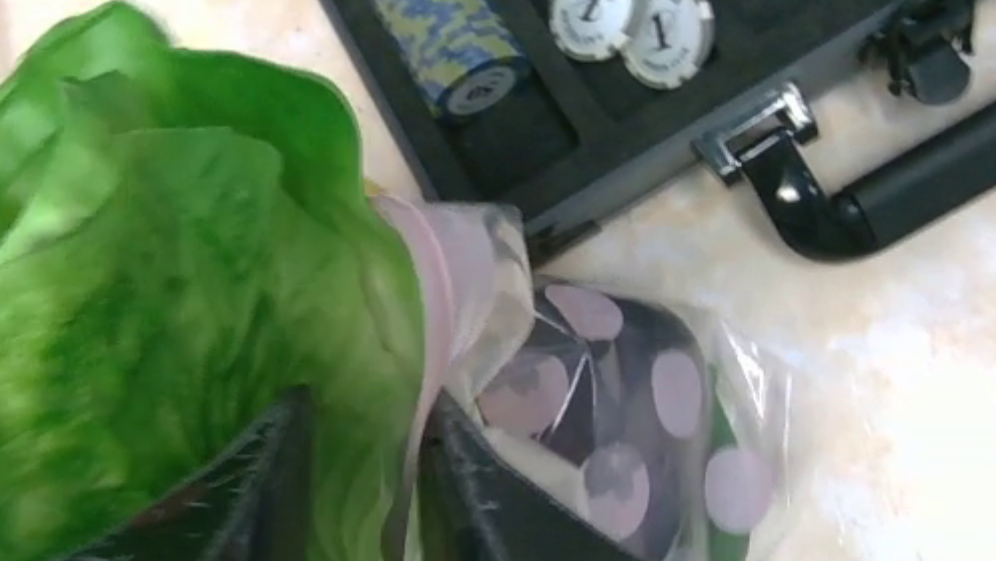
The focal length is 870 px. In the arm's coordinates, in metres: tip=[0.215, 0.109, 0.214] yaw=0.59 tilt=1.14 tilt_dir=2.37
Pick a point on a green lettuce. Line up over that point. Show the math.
Green lettuce: pixel (127, 263)
Spot straight below the gripper: (362, 399)
Error right in the picture ≈ -0.012 m
Error up in the picture ≈ 0.014 m
Picture right, in the arm's axes = (cos(yaw), sin(yaw)) = (cos(0.59), sin(0.59)) = (0.831, 0.556)
Picture up, in the arm's axes = (-sin(yaw), cos(yaw)) = (-0.556, 0.831)
Move = error right × picture right + error up × picture up = -0.012 × (0.831, 0.556) + 0.014 × (-0.556, 0.831) = (-0.018, 0.005) m
Target = tip + move = (0.215, 0.109) + (-0.018, 0.005) = (0.197, 0.114) m
Length of the move = √((-0.018)² + 0.005²) = 0.019 m
Lined up before the move (within 0.02 m)? 0.019 < 0.02, so yes
